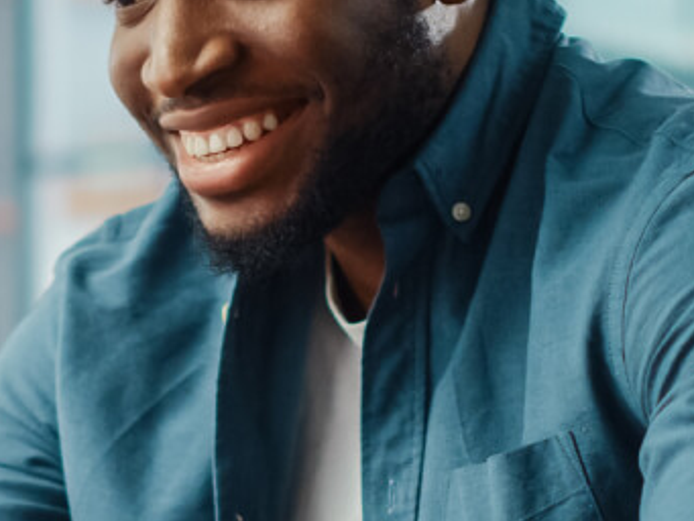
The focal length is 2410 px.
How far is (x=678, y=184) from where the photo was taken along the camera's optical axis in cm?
111

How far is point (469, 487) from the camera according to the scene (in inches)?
45.6

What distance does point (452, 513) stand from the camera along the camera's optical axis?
1167 mm

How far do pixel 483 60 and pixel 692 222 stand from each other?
0.21 m

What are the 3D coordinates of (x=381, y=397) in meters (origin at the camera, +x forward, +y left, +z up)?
(1.21, -0.02, -0.07)

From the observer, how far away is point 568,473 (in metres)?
1.13

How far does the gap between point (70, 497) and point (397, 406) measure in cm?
21

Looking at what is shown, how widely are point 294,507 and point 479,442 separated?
142 mm

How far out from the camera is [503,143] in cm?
124

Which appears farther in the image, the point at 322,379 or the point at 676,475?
the point at 322,379

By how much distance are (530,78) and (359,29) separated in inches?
4.0

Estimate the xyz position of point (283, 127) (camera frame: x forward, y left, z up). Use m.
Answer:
(1.23, 0.03, 0.07)

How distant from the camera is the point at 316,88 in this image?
1.23m

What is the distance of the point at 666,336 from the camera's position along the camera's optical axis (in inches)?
42.0

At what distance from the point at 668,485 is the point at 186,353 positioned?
1.31 feet

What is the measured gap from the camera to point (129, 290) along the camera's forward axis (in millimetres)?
1354

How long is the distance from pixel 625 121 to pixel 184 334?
0.94 feet

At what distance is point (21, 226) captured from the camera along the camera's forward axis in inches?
170

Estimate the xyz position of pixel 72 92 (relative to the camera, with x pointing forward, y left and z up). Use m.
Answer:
(4.40, 0.50, 0.31)
